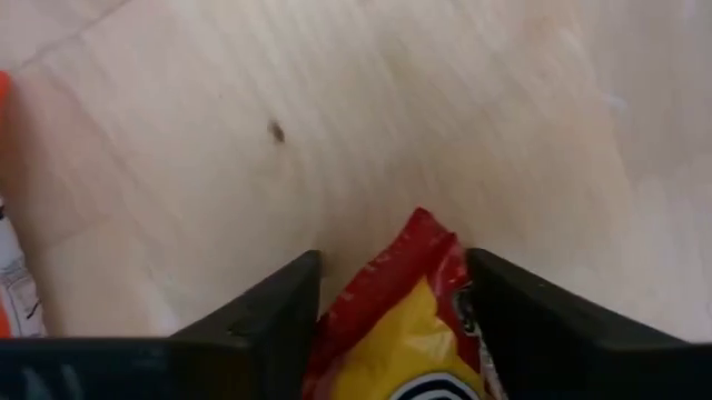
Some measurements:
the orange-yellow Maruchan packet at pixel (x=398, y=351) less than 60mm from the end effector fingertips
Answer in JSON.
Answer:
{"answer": true}
